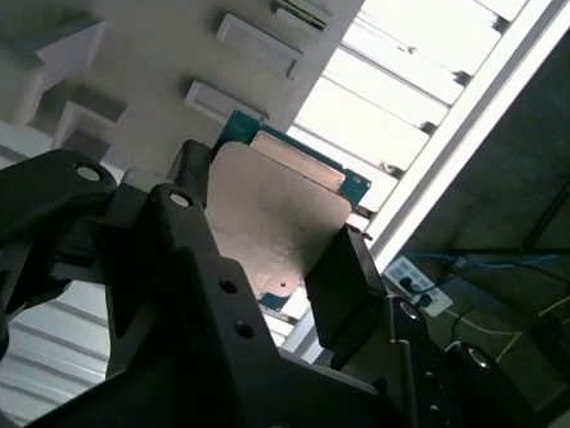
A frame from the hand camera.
Prompt: Compare the depth of the tray at pixel <163, 15> and the cpu at pixel <276, 225>. Which is farther?
Response: The tray.

Prompt: What's the straight distance from point <158, 194> over to point <545, 349>?
Response: ~65.2in.

Prompt: How far off is point <224, 295> from whoever took this picture?
Response: ~3.2in.

